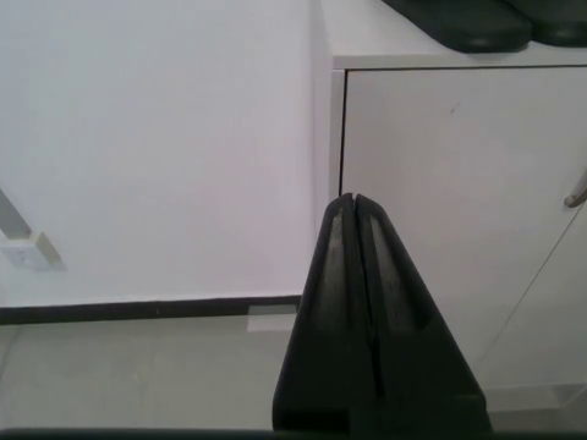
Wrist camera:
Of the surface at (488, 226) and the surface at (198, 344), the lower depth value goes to the surface at (488, 226).
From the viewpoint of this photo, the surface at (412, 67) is 27 centimeters away.
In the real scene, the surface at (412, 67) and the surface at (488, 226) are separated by 19 centimeters, point to point.
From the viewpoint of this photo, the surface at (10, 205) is 69 centimeters away.
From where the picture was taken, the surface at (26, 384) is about 84 centimeters away.
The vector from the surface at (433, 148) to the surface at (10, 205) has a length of 69 centimeters.
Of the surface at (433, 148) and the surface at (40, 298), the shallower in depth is the surface at (433, 148).
